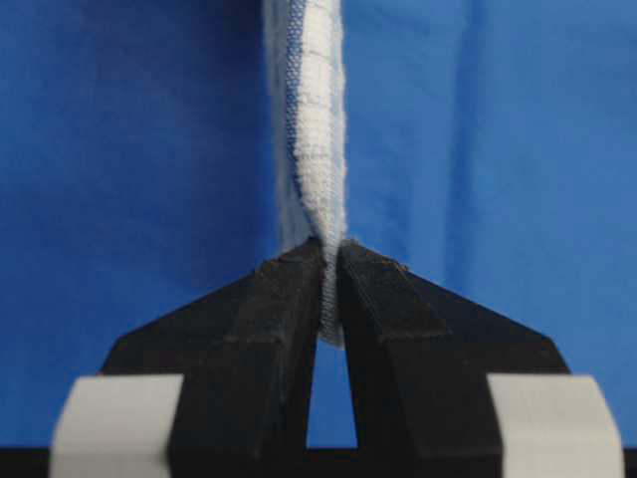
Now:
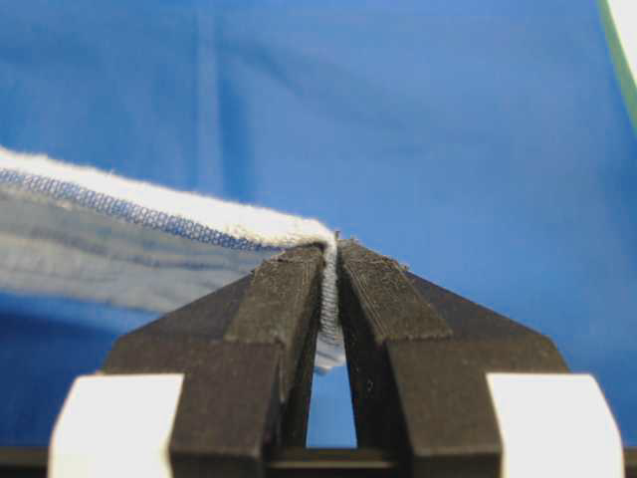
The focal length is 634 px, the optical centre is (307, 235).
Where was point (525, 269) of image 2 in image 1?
out of view
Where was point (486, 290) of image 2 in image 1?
out of view
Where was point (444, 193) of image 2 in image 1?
out of view
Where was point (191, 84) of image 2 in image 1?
out of view
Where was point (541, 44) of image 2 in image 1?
out of view
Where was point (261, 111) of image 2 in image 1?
out of view
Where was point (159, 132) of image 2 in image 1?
out of view
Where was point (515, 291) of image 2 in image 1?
out of view
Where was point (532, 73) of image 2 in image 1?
out of view
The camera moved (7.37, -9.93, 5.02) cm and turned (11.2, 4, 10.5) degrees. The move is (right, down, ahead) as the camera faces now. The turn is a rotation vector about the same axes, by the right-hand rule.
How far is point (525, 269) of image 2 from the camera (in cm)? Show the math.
Match in image 1: out of view, so can't triangulate
Depth ≈ 33.6 cm
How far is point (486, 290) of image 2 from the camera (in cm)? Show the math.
Match in image 1: out of view, so can't triangulate
Depth ≈ 32.9 cm
